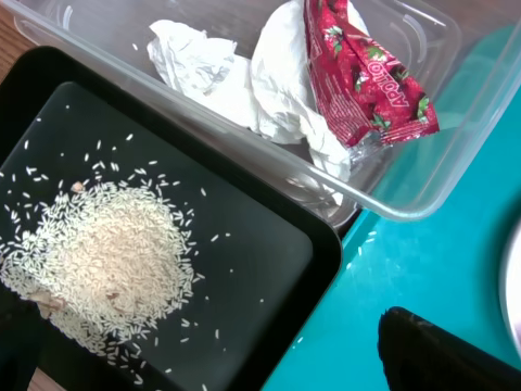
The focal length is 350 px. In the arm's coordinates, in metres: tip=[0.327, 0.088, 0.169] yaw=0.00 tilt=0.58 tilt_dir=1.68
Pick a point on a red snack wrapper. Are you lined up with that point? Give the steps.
Red snack wrapper: pixel (371, 98)
Spot straight below the gripper: (227, 269)
Offset right in the image ≈ 0.087 m
Offset up in the image ≈ 0.107 m
Image right, in the arm's axes = (cos(yaw), sin(yaw)) = (cos(0.00), sin(0.00)) = (1.000, 0.000)
Image up, in the arm's axes = (-sin(yaw), cos(yaw)) = (0.000, 1.000)
Move = offset right × image right + offset up × image up = 0.087 × (1.000, 0.000) + 0.107 × (0.000, 1.000) = (0.087, 0.107) m
Target = tip + move = (0.327, 0.088) + (0.087, 0.107) = (0.414, 0.195) m
Distance to move = √(0.087² + 0.107²) = 0.138 m
Lined up (within 0.02 m)? 0.138 ≥ 0.02, so no
